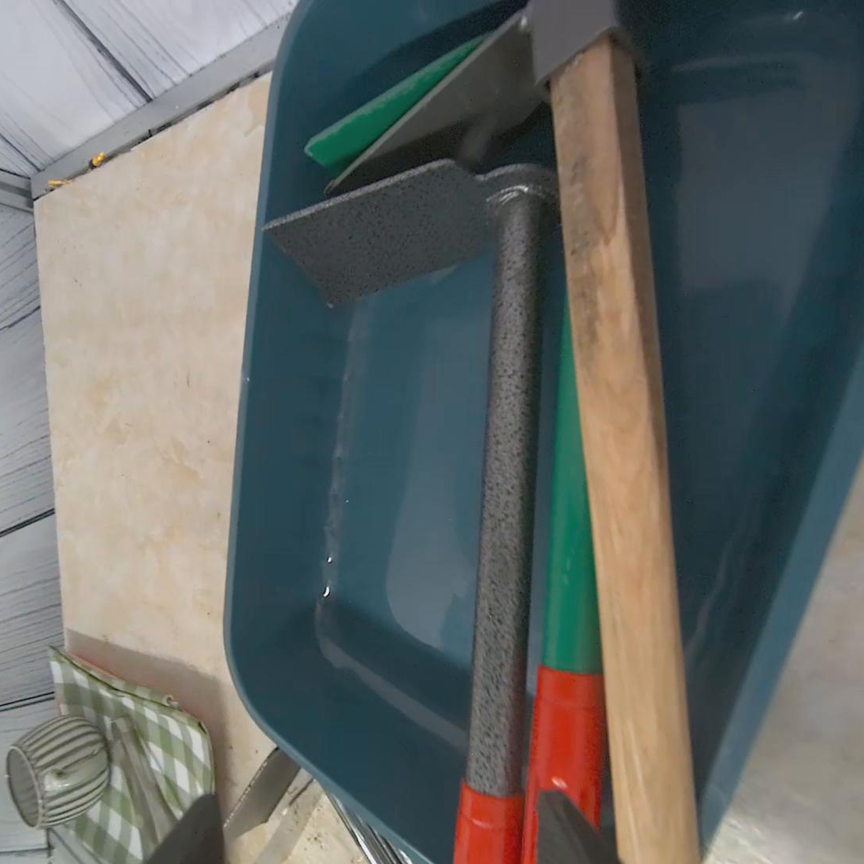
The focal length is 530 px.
lateral delta fingertips to the red grip at [491, 859]
Report lengths in mm. Use a full sentence.
The left/right displacement of the red grip at [491, 859] relative to the tool tip is 38 millimeters right.
In the end effector frame, what up/down move lines me up with the red grip at [491, 859], in mm? Use a full sentence.
Measured in the wrist cam image, the red grip at [491, 859]'s vertical distance from the end effector's aim line is 105 millimeters down.
How far forward is the red grip at [491, 859], measured from the fingertips along where the gripper points, in mm? Use a full sentence.
The along-axis distance from the fingertips to the red grip at [491, 859] works out to 55 millimeters.
